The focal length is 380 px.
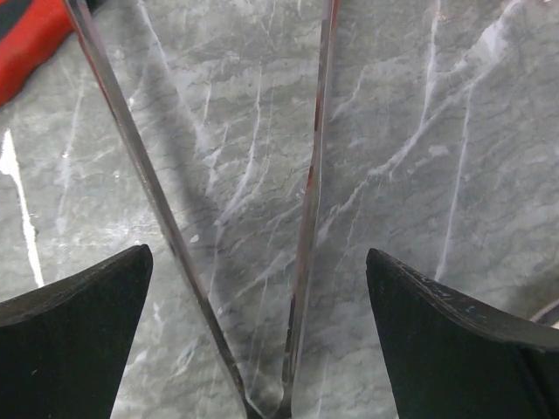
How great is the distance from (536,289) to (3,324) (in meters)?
0.209

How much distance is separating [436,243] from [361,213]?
0.127ft

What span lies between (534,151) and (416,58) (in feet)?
0.233

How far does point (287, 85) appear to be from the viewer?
0.175 meters

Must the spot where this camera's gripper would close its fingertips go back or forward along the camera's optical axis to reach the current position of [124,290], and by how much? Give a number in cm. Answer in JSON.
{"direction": "back", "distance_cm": 2.5}

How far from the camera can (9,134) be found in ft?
0.576

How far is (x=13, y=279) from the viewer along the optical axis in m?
0.180

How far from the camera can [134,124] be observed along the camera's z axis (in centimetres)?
17.6

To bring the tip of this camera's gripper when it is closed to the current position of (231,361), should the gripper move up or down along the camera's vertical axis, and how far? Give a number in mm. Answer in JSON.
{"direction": "down", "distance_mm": 56}

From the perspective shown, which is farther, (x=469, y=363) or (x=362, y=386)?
(x=362, y=386)

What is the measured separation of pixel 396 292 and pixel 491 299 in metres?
0.097

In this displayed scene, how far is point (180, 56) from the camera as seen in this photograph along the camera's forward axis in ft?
0.570

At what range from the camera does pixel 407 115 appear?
176mm

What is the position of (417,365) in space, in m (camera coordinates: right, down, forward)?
(0.035, 0.040, 0.097)

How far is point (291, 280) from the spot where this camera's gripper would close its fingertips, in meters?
0.038

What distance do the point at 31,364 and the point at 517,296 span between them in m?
0.196

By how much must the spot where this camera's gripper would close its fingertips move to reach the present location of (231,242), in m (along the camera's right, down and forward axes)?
(-0.014, -0.003, 0.030)

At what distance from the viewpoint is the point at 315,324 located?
7.16 inches

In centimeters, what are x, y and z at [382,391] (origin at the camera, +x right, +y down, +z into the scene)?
(5.0, 8.9, 18.4)

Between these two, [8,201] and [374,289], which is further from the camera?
[8,201]

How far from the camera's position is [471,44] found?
174mm

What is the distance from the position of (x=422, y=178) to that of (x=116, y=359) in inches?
5.77

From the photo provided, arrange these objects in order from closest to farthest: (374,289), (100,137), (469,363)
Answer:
(469,363) → (374,289) → (100,137)

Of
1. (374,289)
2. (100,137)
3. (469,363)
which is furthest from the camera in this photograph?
(100,137)

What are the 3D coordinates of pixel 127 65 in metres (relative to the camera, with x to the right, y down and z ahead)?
(-0.071, -0.067, 0.174)

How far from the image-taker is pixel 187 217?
17.8 centimetres

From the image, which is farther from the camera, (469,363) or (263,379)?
(263,379)
